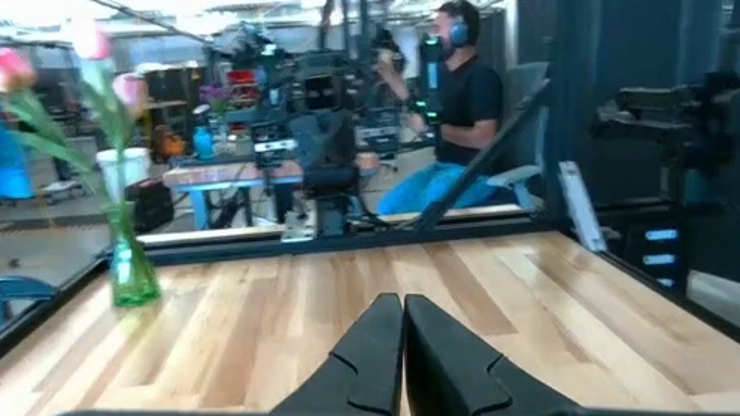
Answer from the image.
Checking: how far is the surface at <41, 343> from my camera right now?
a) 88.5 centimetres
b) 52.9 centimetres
b)

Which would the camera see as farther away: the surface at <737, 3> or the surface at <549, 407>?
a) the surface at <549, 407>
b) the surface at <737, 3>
b)

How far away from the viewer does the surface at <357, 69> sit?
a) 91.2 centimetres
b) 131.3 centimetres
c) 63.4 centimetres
c)

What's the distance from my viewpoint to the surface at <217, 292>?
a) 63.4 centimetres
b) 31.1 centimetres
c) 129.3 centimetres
a)

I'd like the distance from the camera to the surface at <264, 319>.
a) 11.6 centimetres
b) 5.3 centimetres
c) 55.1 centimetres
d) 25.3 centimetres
c)

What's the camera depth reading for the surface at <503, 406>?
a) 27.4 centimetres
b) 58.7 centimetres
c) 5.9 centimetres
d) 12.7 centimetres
c)

